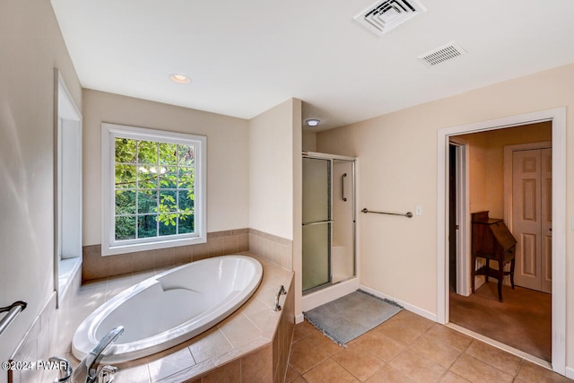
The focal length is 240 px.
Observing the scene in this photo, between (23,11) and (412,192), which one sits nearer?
(23,11)

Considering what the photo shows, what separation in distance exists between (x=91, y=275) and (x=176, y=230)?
82cm

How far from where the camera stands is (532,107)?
185 centimetres

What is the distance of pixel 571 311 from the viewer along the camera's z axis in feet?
5.56

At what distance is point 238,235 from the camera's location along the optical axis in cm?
308

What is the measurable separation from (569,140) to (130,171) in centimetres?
369

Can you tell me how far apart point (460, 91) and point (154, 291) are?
3228 mm

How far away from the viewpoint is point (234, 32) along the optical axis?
1410mm

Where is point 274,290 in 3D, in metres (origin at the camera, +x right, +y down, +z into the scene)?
(-0.10, 0.82, 2.03)

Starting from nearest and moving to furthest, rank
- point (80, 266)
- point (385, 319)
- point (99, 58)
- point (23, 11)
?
point (23, 11) → point (99, 58) → point (80, 266) → point (385, 319)

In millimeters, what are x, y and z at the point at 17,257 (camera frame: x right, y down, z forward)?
(-992, 244, 892)

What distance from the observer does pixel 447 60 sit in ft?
5.52

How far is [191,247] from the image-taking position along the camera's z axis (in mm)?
2742

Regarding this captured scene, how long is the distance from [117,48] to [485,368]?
3.44 m

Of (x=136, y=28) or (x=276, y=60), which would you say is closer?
(x=136, y=28)

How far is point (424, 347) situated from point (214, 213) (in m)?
2.44

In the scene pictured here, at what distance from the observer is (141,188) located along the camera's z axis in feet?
8.39

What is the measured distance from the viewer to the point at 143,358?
1205 millimetres

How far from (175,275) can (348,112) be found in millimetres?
2525

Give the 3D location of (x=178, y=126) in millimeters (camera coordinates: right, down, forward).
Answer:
(-1198, -710, 2664)

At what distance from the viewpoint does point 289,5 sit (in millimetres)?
1201

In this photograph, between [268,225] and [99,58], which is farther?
[268,225]

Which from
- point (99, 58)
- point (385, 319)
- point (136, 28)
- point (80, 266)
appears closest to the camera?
point (136, 28)
